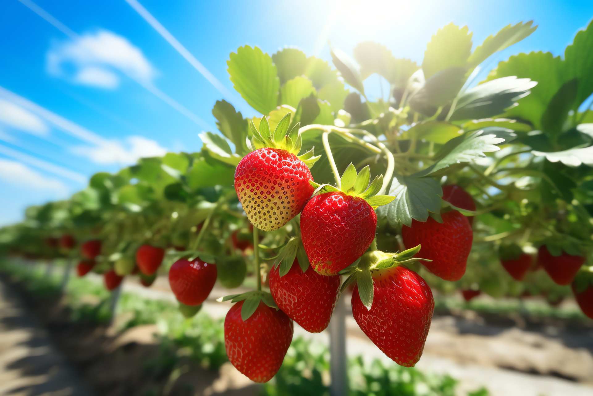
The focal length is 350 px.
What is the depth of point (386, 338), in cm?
15.1
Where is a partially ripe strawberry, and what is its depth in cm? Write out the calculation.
Position in the image: (274, 175)
Opposite edges: (268, 230), (286, 114)
Size in the image = √((286 − 268)² + (230 − 114)²) = 117 px
True size ≈ 4.9 cm
Depth = focal length × true size ÷ size in the image = 350 × 4.9 ÷ 117 = 14.7 cm
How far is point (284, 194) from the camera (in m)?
0.14
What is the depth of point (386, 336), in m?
0.15
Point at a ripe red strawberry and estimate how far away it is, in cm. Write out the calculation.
Position in the image: (396, 314)
Opposite edges: (391, 268), (403, 365)
Size in the image = √((403 − 391)² + (365 − 268)²) = 98 px
True size ≈ 4.2 cm
Depth = focal length × true size ÷ size in the image = 350 × 4.2 ÷ 98 = 15.0 cm
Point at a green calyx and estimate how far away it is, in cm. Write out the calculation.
Position in the image: (375, 269)
Opposite edges: (340, 292), (419, 244)
Size in the image = √((419 − 340)² + (292 − 244)²) = 92 px
True size ≈ 4.0 cm
Depth = focal length × true size ÷ size in the image = 350 × 4.0 ÷ 92 = 15.2 cm
